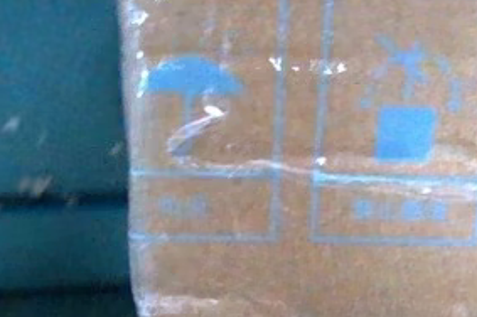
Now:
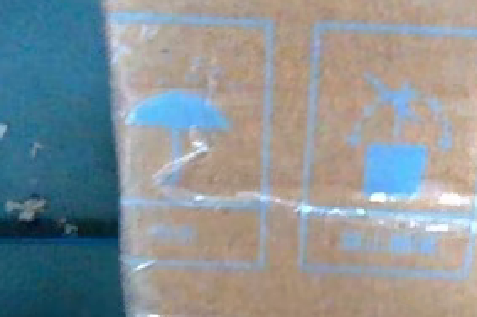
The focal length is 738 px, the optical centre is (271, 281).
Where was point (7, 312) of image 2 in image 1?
[23, 265]
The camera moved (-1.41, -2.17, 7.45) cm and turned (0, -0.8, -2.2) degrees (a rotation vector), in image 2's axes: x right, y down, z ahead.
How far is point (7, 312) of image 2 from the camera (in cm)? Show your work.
Same point in image 1: (23, 265)
Lens distortion: small
Corrected for the turn = (23, 265) rotated by (0, 0.8, 2.2) degrees = (35, 256)
Parallax in y = 256 - 312 = -56 px
Pixels from centre = 256 - 281 = -25 px
Depth = (focal length * move down - pixels from centre * move ahead) / parallax = (738 * (-2.17) - (-25) * 7.45) / (-56) = (-1601.46 - (-186.25)) / (-56) = -1415.21 / (-56) = 25.3 cm
